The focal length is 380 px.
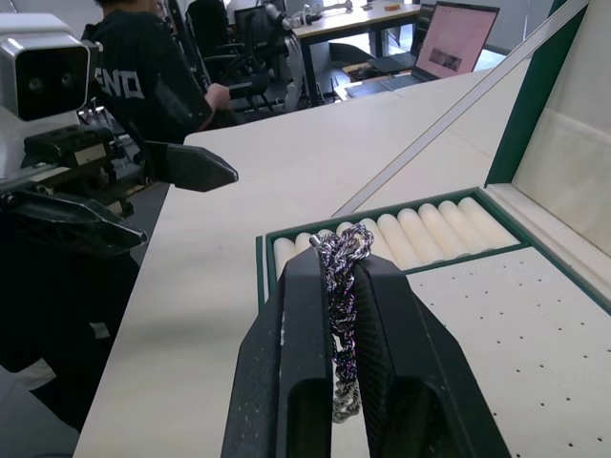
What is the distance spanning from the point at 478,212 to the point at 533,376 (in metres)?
0.115

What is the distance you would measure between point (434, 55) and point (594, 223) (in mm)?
1089

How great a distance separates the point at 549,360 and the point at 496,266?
56 millimetres

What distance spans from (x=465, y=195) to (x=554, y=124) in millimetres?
66

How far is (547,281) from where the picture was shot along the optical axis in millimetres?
178

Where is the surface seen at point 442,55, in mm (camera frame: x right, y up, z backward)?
(404, 501, -1086)

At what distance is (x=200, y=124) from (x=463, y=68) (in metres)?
0.714

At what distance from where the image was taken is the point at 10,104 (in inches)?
6.53

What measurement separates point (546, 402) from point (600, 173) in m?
0.134

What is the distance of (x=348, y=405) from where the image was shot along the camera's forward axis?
0.081 m

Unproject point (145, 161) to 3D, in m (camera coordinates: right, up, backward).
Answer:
(-0.093, 0.037, -0.214)

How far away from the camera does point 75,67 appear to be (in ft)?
0.587

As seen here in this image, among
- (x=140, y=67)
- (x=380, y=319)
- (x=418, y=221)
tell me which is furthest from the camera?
(x=140, y=67)

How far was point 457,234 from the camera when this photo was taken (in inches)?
8.83

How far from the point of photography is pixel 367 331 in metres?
0.072

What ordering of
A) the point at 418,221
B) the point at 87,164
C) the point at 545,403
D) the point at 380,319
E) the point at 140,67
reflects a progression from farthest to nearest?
the point at 140,67 > the point at 418,221 > the point at 87,164 > the point at 545,403 > the point at 380,319

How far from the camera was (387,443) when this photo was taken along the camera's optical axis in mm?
66

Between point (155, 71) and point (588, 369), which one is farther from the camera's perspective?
point (155, 71)

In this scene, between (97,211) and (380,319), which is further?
(97,211)

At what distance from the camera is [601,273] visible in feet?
0.585

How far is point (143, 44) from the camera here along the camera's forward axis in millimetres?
891

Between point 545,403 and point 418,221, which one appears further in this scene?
point 418,221

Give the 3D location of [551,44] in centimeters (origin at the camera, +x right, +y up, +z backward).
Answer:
(14.1, 10.4, -20.9)
